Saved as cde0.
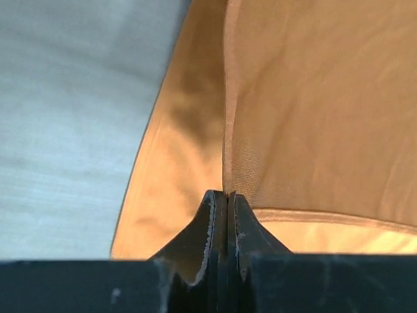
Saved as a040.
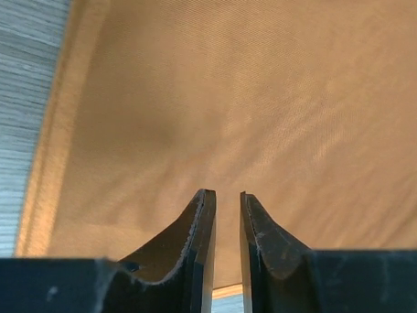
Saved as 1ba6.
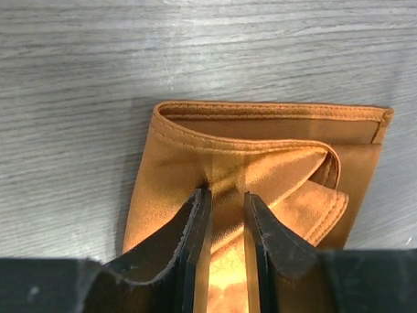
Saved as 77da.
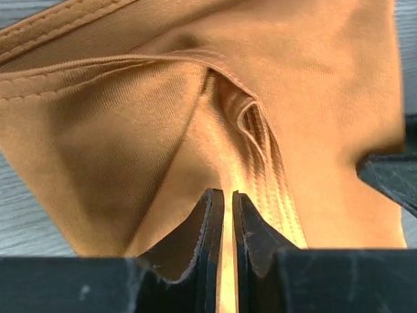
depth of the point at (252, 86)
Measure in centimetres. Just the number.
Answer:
14.0
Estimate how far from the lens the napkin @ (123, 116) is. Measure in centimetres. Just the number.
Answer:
12.3
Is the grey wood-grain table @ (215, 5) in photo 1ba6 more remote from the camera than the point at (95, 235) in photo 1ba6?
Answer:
no
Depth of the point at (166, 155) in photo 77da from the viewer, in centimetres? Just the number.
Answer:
13.4
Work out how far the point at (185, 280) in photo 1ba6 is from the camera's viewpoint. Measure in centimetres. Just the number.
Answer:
7.7
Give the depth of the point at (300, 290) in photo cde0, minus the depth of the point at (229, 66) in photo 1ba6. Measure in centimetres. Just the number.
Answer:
-11.1
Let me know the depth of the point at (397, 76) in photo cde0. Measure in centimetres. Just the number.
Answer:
23.7
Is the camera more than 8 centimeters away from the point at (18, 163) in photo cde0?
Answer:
yes
